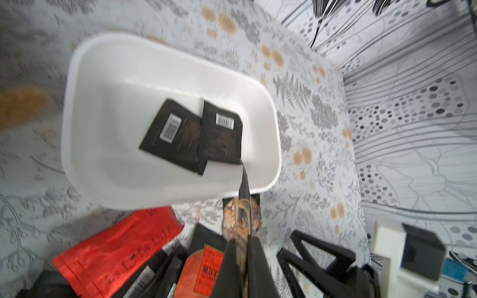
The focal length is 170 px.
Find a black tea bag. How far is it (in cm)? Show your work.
Pixel: (221, 134)
Edge pixels: (219, 161), (224, 110)
Apparent size = √((224 - 219)² + (161 - 110)²) = 51 px
True size ≈ 8.1 cm
Depth = focal length · true size / apparent size = 170 · 8.1 / 51 = 27.0 cm
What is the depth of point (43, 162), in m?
0.164
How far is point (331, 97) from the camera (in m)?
0.552
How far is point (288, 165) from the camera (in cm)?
36.9
